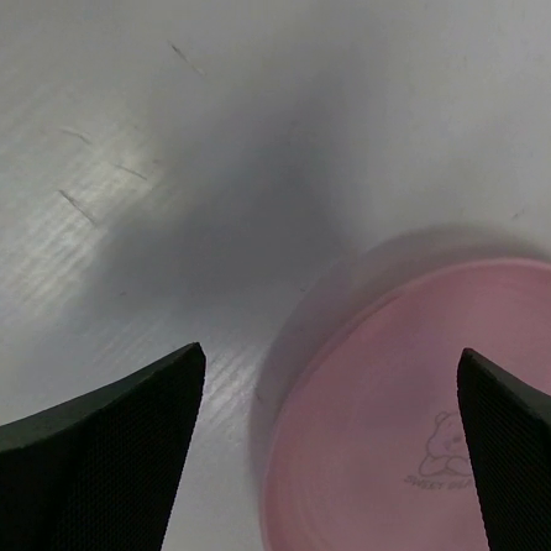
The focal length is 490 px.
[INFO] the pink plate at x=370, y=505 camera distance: 234mm
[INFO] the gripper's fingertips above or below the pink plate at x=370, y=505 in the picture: above
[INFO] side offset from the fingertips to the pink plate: right 17mm
